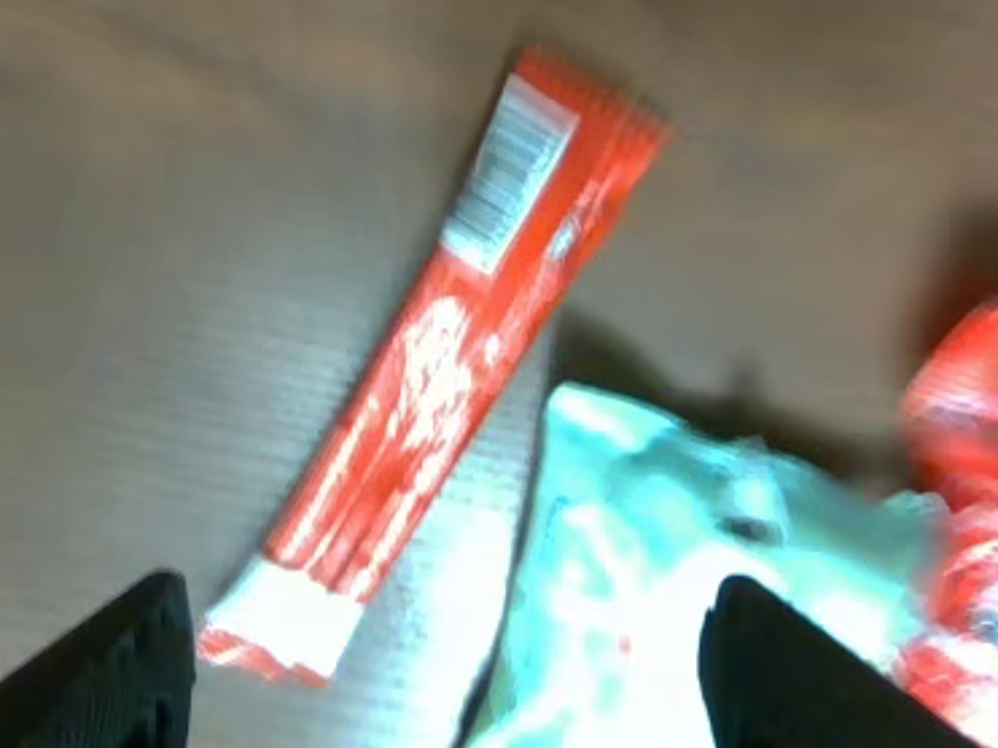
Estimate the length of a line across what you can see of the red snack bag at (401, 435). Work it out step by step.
Real span ~ 16.0 cm
Edges: (267, 676), (599, 85)
Apparent span = sqrt((599 - 267)**2 + (676 - 85)**2) = 678 px
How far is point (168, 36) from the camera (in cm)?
18.1
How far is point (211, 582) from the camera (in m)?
0.21
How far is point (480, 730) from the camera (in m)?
0.20
